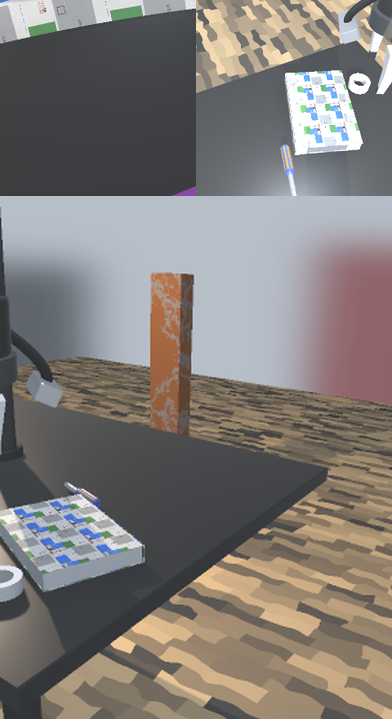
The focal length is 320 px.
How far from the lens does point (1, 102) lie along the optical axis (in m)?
0.27

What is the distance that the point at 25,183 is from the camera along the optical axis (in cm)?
30.8

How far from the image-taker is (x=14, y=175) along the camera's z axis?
0.31m

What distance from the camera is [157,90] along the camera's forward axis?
24.0cm

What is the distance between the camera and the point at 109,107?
25.4 centimetres

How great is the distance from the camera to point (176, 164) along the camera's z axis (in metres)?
0.27
